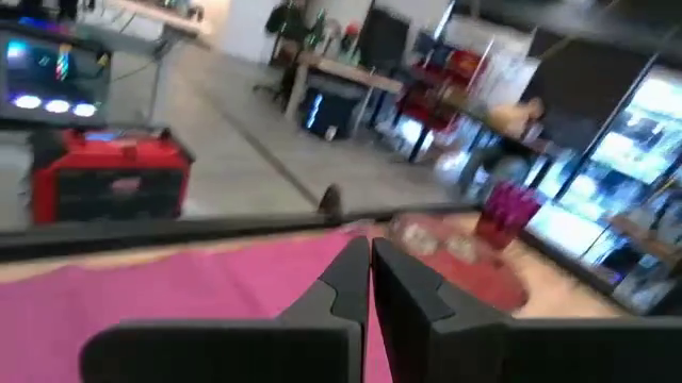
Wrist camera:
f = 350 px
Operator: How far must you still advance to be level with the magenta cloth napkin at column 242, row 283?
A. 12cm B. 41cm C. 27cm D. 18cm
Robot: D
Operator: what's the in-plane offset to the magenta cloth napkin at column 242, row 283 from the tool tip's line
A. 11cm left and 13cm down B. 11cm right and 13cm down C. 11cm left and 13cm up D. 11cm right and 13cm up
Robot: A
